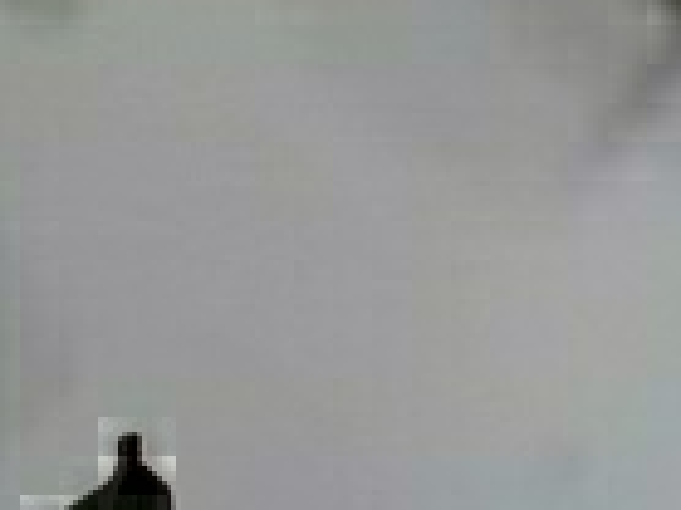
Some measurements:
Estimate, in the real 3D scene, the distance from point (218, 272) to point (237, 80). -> 7.7 centimeters.
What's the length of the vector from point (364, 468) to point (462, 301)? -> 7.8 centimeters.
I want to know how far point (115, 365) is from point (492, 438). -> 15.5 centimeters.
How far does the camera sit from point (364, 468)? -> 61.0 centimeters.
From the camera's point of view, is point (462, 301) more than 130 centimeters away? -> No.
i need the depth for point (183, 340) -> 60.4 centimeters.
